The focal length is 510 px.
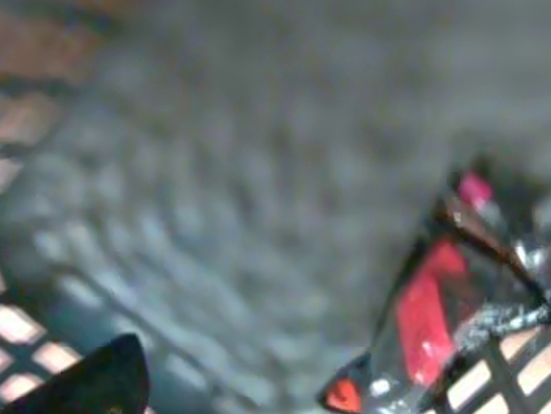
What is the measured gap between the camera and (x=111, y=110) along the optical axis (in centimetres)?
24.5

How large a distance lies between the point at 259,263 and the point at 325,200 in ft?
0.157

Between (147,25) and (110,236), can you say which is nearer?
(147,25)

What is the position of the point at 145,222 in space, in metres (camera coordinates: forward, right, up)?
(0.268, -0.063, -0.007)

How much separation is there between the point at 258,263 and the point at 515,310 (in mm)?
129

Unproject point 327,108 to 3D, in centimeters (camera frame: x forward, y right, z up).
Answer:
(23.6, 2.5, 4.6)

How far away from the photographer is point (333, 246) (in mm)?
258

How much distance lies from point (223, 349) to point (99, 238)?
0.284ft

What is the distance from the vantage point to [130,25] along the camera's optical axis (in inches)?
8.78

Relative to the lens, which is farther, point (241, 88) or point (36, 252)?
point (36, 252)

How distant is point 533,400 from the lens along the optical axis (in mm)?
200

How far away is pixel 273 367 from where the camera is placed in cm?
28.5

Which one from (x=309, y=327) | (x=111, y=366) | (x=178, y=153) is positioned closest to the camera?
(x=111, y=366)

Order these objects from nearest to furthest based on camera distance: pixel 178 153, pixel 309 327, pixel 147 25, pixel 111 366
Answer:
pixel 111 366
pixel 147 25
pixel 178 153
pixel 309 327

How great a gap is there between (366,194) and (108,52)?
0.131 metres

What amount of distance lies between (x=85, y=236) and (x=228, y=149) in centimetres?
8.6

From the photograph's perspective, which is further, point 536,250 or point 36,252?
point 36,252

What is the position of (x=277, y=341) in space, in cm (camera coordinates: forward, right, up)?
(28.0, 0.2, -7.2)

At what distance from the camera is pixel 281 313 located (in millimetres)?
274

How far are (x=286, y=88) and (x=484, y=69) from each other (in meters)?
0.092

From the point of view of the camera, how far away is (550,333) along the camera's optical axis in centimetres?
21.0

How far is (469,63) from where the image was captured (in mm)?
218

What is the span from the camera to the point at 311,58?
0.229 meters
